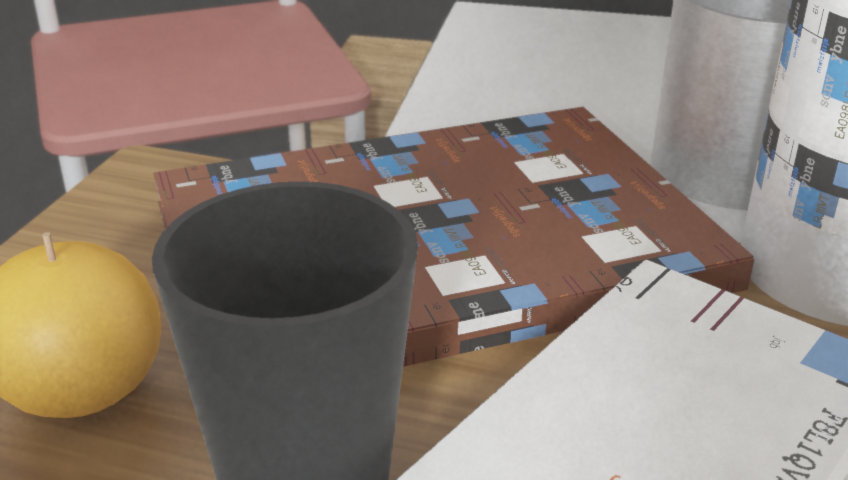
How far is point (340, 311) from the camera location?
0.24 meters

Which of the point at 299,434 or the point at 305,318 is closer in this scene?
the point at 305,318

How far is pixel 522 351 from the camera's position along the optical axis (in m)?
0.39

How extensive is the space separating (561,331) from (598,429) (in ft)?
0.35

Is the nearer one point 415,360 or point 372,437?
point 372,437

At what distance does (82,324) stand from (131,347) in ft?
0.06

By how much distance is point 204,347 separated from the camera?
0.25 metres

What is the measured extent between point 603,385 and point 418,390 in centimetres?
8.3

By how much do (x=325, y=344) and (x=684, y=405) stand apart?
0.405 feet

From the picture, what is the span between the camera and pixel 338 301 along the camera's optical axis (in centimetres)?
31.2

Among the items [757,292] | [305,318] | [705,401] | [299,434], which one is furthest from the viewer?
[757,292]

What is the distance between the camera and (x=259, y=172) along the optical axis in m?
0.48

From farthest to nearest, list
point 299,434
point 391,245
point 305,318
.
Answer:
point 391,245
point 299,434
point 305,318

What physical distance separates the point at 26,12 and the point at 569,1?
2.59 m

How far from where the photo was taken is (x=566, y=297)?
39.8 centimetres

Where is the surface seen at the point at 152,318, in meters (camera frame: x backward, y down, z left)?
(-0.353, 0.028, 0.095)

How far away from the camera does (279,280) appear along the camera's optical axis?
31.0 centimetres

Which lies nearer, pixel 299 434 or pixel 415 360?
pixel 299 434

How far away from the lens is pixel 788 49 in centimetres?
39.0

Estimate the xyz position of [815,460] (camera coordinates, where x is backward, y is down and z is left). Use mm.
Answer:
(-289, 63, -113)

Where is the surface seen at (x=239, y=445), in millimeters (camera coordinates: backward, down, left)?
(-272, 55, 50)

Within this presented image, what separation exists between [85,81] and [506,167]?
1.07 metres

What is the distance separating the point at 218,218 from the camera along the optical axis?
0.29 m
